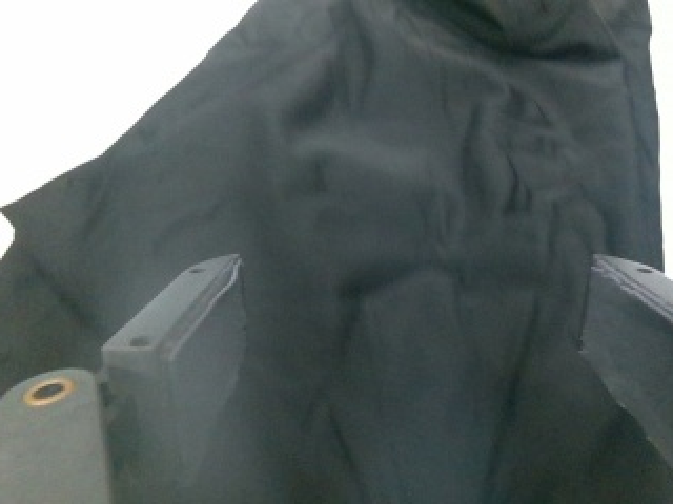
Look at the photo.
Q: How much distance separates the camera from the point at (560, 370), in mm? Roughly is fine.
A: About 136 mm
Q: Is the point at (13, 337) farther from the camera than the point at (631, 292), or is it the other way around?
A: The point at (13, 337)
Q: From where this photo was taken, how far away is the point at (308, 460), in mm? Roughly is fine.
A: About 133 mm
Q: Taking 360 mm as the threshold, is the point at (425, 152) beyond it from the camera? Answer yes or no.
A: No
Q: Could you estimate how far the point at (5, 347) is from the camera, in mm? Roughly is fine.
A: About 160 mm
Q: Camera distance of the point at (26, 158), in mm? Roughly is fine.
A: About 204 mm
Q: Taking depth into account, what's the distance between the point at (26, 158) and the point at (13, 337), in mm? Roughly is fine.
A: About 83 mm
